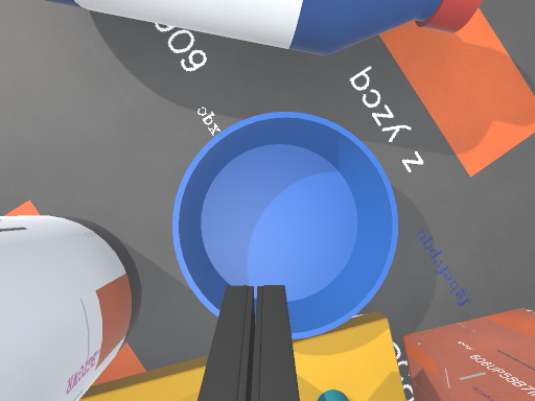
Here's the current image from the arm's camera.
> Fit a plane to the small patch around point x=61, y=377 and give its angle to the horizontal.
90°.
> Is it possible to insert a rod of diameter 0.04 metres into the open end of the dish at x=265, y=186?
Yes.
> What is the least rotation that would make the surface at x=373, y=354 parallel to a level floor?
0°.
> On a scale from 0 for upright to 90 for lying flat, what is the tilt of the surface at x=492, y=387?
0°.
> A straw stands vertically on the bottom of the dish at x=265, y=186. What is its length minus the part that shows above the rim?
0.02 metres.
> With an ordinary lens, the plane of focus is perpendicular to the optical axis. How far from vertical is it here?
85°.
